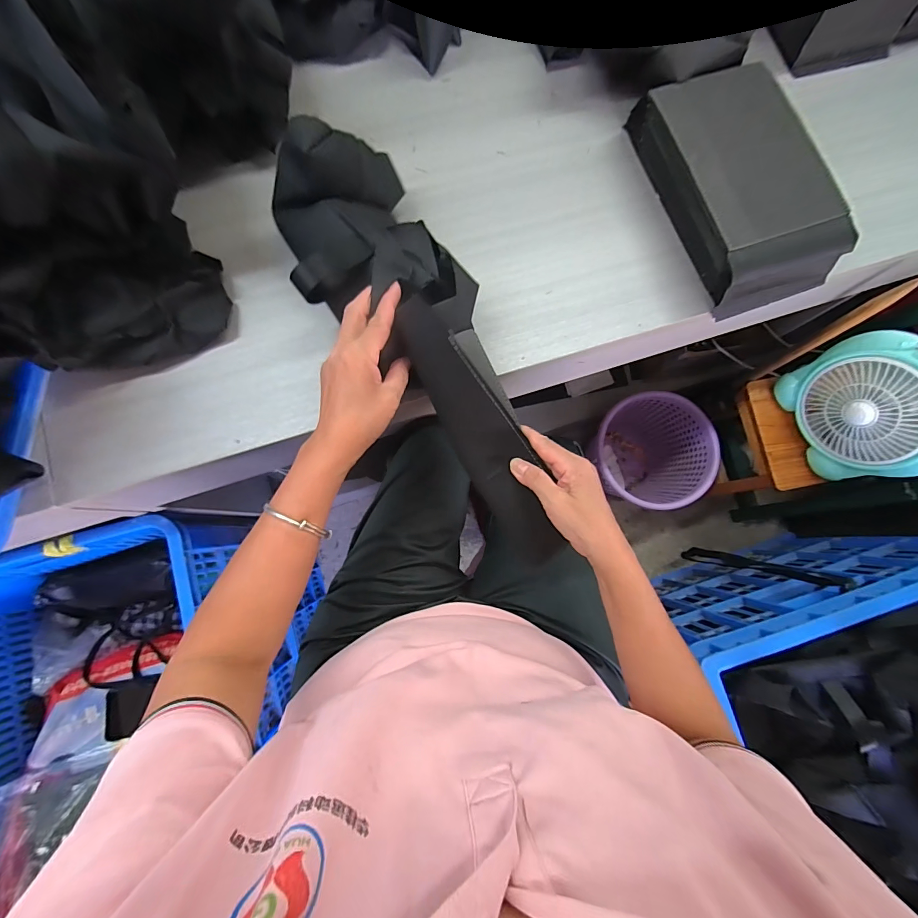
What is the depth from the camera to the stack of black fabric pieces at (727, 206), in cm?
48.8
